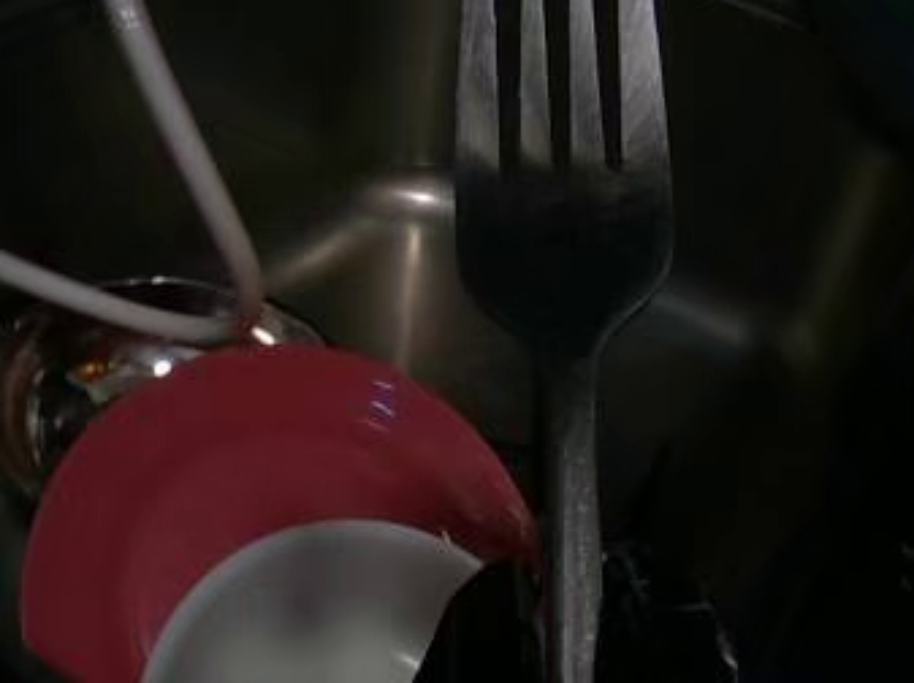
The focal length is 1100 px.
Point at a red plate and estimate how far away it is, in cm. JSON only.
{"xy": [234, 451], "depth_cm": 45.2}
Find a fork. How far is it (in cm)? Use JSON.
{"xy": [565, 234], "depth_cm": 12.1}
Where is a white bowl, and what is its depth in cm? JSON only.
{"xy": [280, 668], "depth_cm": 40.5}
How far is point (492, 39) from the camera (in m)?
0.13
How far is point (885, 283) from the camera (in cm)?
54.3
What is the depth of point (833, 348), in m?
0.58
